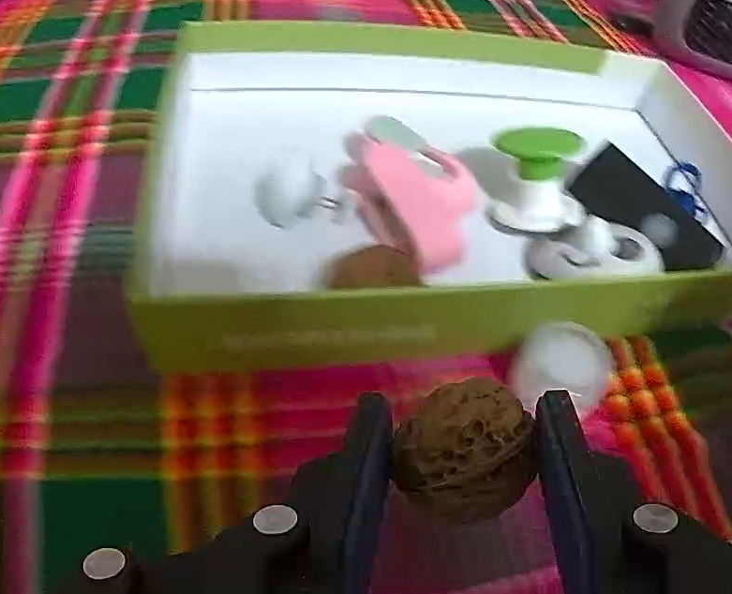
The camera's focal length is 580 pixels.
Query: Out of the white cap seen at (561,363) and the brown walnut seen at (460,442), which is closer in?
A. the white cap B. the brown walnut
Result: B.
Query: How far is the spot at pixel (97,44) from me, looking through this camera?
A. 14.5 centimeters B. 26.9 centimeters
Result: B.
Query: What's the 3D distance the spot at pixel (474,363) to the brown walnut seen at (460,442)?
A. 6.8 centimeters B. 27.6 centimeters C. 13.6 centimeters
Result: A.
Query: Camera-to-spot at pixel (113,154) range?
A. 21.5 centimeters B. 56.7 centimeters C. 34.9 centimeters
Result: A.
Query: How far is the spot at pixel (469,138) from me, looking through this camera?
A. 13.3 centimeters B. 7.2 centimeters C. 24.6 centimeters
Result: C.
